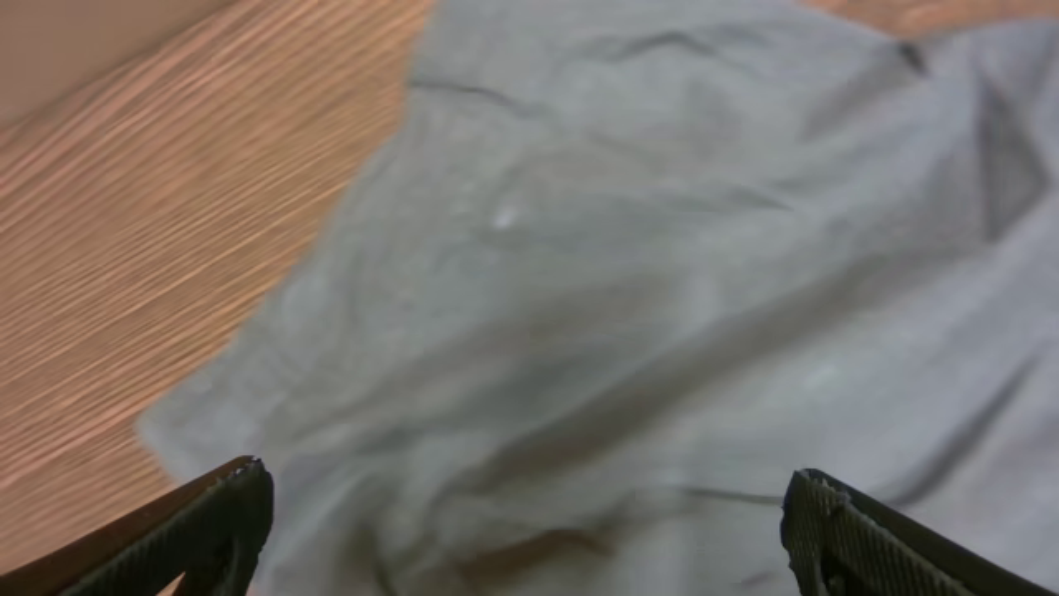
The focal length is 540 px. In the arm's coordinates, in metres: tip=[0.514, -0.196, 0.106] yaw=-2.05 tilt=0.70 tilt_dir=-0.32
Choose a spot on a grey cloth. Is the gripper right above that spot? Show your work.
Grey cloth: at (674, 282)
Spot straight below the gripper: (567, 456)
Error right in the picture ≈ 0.042 m
Error up in the picture ≈ 0.065 m
Picture right, in the arm's axes = (cos(yaw), sin(yaw)) = (cos(-2.05), sin(-2.05)) = (-0.461, -0.887)
Picture up, in the arm's axes = (-sin(yaw), cos(yaw)) = (0.887, -0.461)
Move = error right * picture right + error up * picture up = 0.042 * (-0.461, -0.887) + 0.065 * (0.887, -0.461) = (0.038, -0.067) m
New position = tip + move = (0.514, -0.196) + (0.038, -0.067) = (0.552, -0.263) m
Distance to move = sqrt(0.038^2 + (-0.067)^2) = 0.077 m
Lined up (within 0.02 m)? 0.077 >= 0.02, so no
